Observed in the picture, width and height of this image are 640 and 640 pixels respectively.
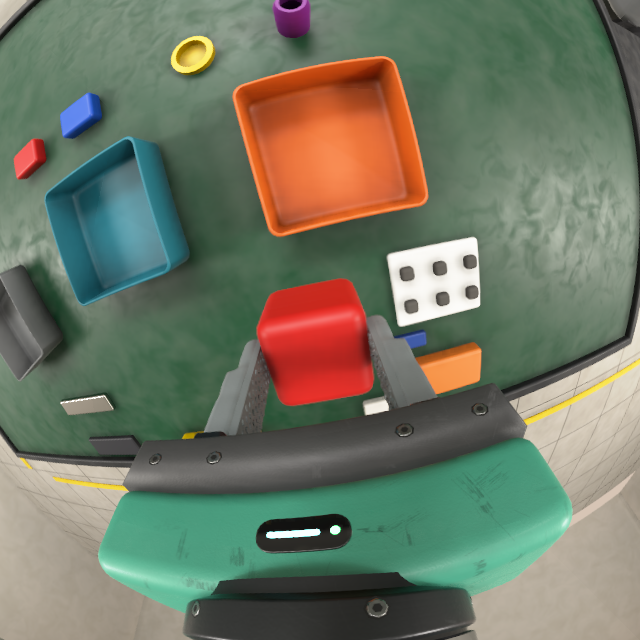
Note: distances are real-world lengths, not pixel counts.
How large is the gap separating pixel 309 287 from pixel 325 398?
6.5cm

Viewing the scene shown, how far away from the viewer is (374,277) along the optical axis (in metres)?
0.289

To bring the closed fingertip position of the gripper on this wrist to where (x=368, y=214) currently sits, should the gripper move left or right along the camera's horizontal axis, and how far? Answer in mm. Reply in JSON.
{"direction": "right", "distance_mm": 39}

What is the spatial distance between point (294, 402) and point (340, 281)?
0.075 metres

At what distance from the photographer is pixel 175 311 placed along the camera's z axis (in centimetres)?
29.8

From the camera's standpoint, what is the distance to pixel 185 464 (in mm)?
69

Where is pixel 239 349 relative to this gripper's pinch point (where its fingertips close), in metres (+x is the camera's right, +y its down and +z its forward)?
(-0.087, 0.020, 0.154)

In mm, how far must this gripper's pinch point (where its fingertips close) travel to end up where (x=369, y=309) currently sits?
151

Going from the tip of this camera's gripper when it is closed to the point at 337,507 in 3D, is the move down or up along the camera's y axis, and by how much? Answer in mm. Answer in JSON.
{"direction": "down", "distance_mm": 25}

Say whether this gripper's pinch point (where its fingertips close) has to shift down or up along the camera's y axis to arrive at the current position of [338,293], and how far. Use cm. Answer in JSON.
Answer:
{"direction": "up", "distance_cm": 2.7}

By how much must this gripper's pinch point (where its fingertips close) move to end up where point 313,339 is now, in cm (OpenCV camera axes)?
(-0.1, -0.4, -2.2)

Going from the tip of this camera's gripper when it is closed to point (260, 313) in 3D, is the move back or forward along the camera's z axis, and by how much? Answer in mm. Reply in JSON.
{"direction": "forward", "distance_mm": 138}

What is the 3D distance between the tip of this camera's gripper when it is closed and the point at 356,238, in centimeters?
14.6

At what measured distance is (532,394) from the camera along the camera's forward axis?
1.553 metres

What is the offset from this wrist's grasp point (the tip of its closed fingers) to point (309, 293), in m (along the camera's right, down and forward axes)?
(-0.004, -0.028, 0.002)

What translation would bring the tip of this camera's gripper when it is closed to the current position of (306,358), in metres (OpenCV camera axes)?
(-0.005, 0.006, -0.017)

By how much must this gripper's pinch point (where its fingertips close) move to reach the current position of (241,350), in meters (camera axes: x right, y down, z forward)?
(-0.085, 0.021, 0.155)

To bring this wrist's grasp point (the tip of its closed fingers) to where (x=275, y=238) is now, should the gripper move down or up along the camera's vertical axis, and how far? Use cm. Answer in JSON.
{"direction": "up", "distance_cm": 9.0}

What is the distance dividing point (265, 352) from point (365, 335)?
5.1 centimetres

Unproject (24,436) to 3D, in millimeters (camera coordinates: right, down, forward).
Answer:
(-701, 276, 410)
